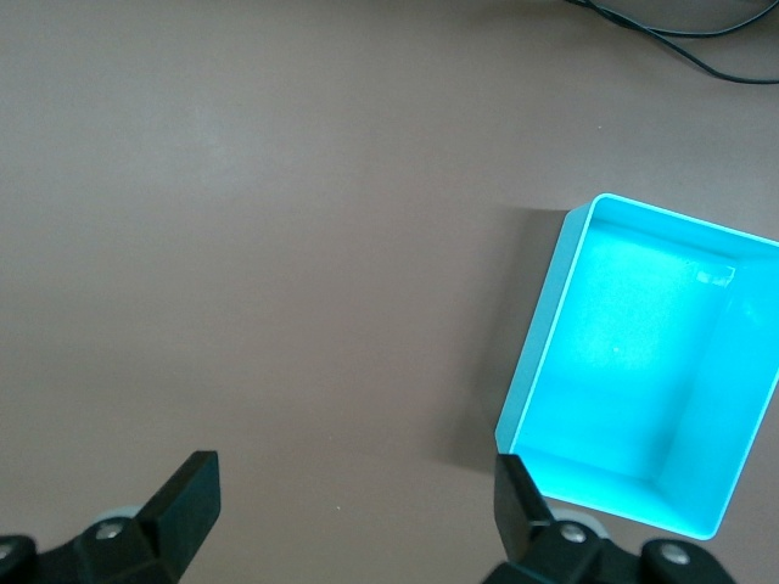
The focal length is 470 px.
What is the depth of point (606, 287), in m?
0.572
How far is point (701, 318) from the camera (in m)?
0.572
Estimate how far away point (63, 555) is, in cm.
10.4
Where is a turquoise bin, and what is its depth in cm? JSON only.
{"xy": [645, 380], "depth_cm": 58.2}
